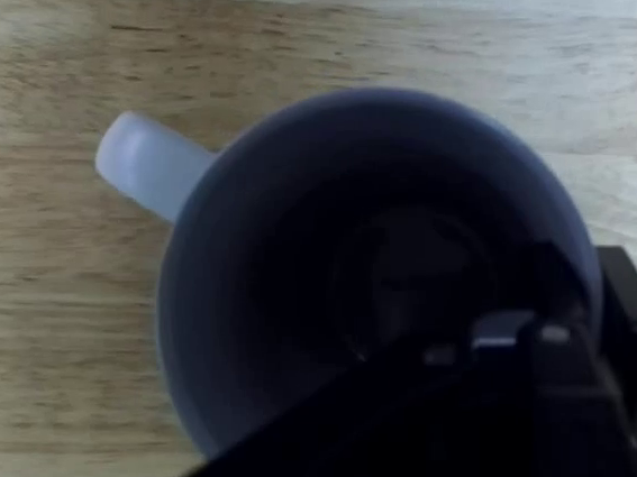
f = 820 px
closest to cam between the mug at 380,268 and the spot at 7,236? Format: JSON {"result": "mug at 380,268"}
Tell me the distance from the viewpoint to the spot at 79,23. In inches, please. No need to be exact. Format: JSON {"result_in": 12}
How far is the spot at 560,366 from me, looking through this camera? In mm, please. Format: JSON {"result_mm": 114}
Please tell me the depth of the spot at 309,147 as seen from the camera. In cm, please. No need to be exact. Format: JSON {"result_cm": 17}
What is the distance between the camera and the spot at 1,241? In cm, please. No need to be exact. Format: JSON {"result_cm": 30}
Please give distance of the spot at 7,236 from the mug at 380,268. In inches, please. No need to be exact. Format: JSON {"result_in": 6}
